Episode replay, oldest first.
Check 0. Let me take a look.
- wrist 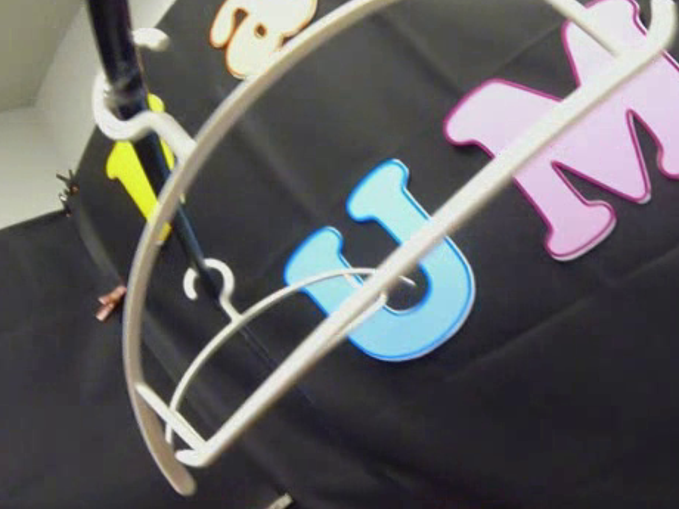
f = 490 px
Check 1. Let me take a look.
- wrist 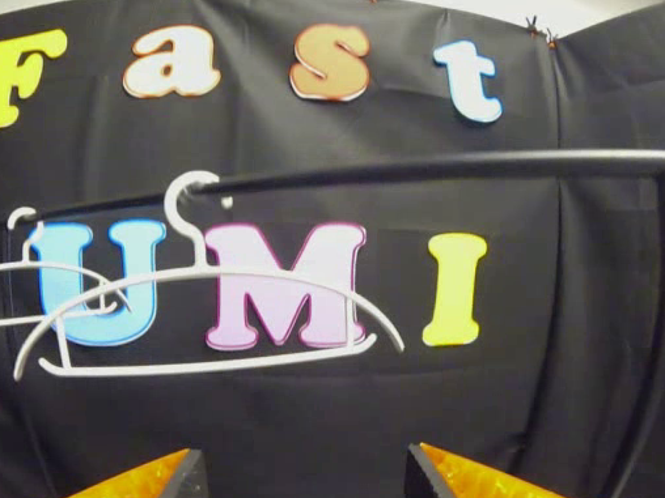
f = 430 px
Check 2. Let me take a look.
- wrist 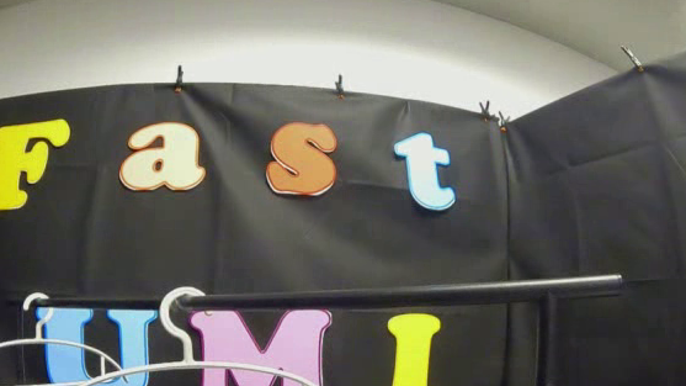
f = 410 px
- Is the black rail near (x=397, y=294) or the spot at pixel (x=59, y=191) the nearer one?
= black rail near (x=397, y=294)
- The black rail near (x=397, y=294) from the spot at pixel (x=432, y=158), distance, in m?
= 1.032
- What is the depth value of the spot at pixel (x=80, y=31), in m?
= 1.465
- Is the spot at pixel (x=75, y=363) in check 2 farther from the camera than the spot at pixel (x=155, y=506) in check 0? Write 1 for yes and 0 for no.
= 0
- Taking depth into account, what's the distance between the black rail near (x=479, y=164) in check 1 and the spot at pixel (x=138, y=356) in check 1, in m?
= 0.778
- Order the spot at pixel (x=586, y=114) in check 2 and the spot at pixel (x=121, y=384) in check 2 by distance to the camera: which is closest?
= spot at pixel (x=121, y=384) in check 2
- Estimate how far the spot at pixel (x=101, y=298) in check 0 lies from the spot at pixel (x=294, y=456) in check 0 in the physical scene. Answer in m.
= 0.670
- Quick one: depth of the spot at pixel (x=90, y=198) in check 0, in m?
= 1.146
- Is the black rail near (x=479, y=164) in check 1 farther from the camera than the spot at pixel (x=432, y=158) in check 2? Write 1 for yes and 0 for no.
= 0
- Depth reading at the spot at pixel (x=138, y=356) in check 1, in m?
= 0.760
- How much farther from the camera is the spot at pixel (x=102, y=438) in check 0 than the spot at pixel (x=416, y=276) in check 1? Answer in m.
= 0.161
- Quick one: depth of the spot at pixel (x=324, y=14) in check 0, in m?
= 0.711
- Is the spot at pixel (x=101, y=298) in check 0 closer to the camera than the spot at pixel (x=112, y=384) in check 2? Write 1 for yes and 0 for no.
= 0
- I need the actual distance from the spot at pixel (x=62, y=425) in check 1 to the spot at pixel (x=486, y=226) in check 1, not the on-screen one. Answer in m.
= 1.130
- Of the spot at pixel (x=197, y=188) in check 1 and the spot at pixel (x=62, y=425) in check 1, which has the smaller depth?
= spot at pixel (x=197, y=188) in check 1
